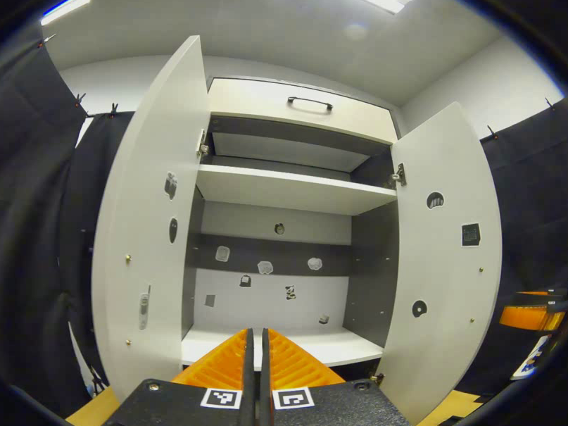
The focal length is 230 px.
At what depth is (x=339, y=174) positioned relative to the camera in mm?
783

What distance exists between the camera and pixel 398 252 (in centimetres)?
44.9

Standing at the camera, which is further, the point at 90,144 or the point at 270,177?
the point at 90,144

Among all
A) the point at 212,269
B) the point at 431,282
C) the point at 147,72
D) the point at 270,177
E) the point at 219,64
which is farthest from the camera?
the point at 219,64

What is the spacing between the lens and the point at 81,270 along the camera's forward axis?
1.932 feet

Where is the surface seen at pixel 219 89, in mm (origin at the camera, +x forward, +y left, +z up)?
(462, 150, 347)

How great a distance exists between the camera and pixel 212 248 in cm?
64.1

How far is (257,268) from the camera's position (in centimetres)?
66.3

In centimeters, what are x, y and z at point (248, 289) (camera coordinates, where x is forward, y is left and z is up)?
(65.0, 10.5, -26.6)

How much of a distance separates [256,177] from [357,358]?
492mm

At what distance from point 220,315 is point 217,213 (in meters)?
0.368

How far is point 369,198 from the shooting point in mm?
516

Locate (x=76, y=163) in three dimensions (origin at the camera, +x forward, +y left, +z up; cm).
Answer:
(63.0, 87.3, 25.8)

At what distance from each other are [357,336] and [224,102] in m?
0.771

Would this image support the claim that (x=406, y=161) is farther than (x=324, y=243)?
No

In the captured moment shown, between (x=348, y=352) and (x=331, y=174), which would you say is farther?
(x=331, y=174)

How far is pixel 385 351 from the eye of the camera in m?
0.377

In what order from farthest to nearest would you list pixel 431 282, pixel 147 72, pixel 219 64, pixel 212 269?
pixel 219 64 > pixel 147 72 > pixel 212 269 > pixel 431 282

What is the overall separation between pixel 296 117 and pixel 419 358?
24.55 inches

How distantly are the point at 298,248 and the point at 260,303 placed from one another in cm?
23.1

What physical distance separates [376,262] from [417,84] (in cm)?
202.6

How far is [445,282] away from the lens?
0.287m

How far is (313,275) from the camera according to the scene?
0.694 m
